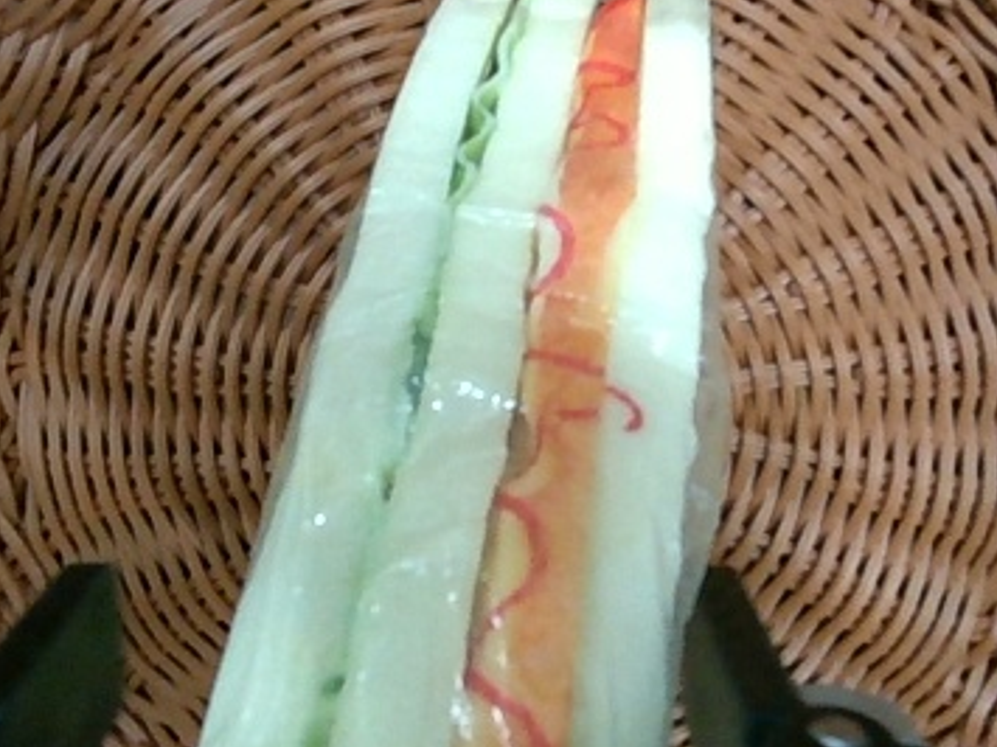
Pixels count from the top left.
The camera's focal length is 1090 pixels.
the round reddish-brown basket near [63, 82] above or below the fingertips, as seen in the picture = Above
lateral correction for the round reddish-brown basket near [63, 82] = Left
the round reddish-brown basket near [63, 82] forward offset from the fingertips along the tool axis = 0.068 metres
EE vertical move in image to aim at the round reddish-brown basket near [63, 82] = Up
